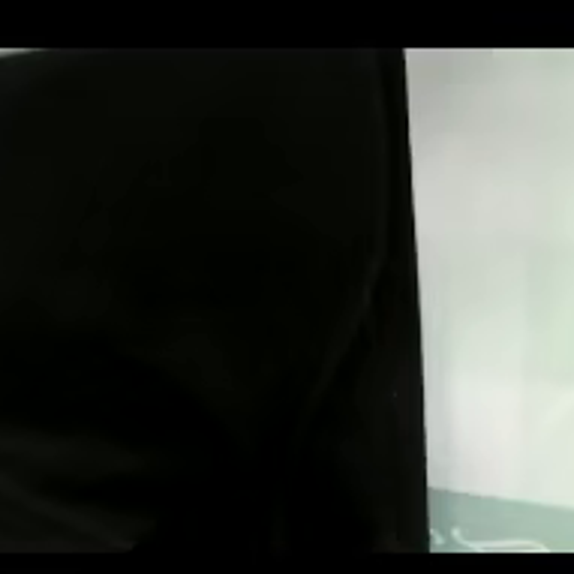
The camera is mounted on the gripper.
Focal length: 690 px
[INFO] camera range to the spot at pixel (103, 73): 19.8 cm
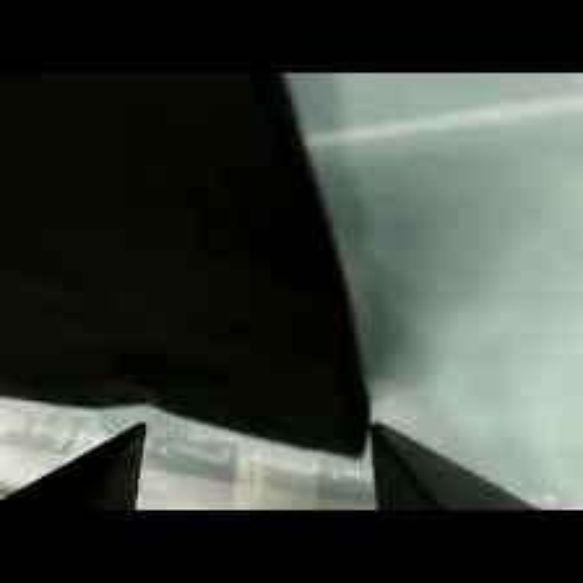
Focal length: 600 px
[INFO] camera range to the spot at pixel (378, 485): 18.7 cm
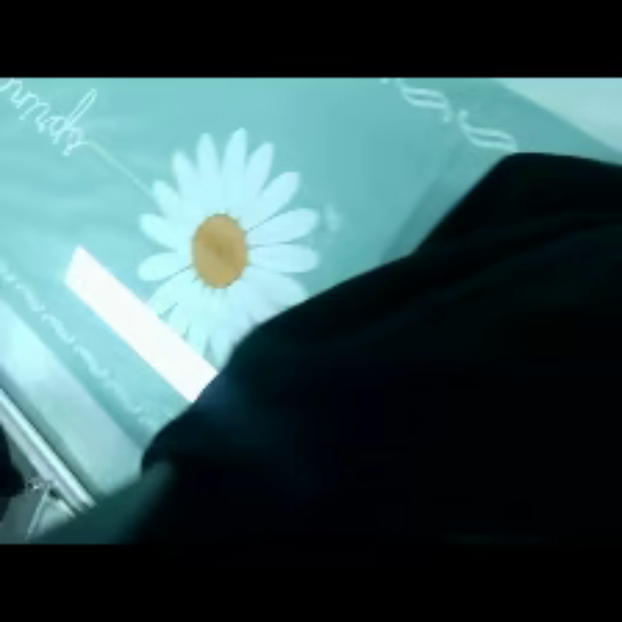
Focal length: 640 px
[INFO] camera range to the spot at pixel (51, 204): 42.6 cm
